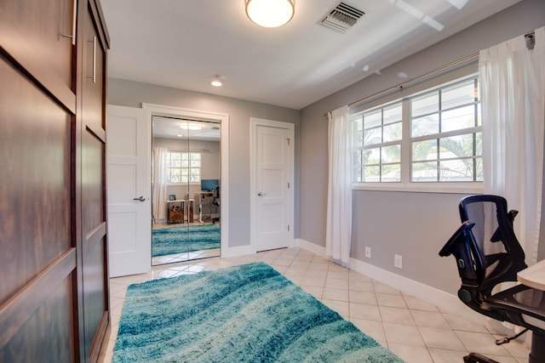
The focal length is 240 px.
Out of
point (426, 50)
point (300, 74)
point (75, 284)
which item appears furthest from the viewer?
point (300, 74)

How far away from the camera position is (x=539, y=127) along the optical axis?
156 cm

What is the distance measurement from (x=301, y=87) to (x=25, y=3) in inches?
116

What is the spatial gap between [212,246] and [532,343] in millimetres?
3303

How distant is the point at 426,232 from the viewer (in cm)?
226

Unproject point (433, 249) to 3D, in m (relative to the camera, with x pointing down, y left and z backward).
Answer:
(0.63, -1.49, -2.21)

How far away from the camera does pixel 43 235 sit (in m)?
0.72

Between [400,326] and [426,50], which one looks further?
[426,50]

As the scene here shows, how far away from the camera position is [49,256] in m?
0.76

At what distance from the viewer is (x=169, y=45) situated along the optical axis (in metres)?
2.25

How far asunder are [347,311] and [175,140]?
296 cm

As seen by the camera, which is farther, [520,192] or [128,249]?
[128,249]

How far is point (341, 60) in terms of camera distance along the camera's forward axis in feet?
8.32

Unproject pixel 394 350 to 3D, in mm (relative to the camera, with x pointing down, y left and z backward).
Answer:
(1138, -821, -1599)

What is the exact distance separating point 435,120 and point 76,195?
2.78m

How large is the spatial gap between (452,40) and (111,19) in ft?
9.33

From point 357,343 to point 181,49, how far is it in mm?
2899

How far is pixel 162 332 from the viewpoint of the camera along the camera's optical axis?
5.79ft

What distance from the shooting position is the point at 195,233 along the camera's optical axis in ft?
11.8

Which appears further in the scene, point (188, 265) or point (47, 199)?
point (188, 265)

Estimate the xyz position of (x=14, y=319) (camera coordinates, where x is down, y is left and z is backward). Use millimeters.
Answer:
(311, 581, -537)

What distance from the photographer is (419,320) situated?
1.96 m

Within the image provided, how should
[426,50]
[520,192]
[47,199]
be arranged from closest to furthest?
[47,199], [520,192], [426,50]
